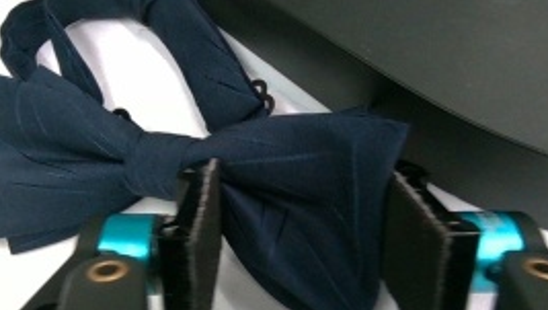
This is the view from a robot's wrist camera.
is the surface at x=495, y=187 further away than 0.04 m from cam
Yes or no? Yes
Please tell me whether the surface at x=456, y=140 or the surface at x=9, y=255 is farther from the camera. The surface at x=9, y=255
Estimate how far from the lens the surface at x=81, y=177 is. 0.101 m
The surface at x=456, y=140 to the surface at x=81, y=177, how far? 0.084 m
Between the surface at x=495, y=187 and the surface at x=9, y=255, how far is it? 0.123 m
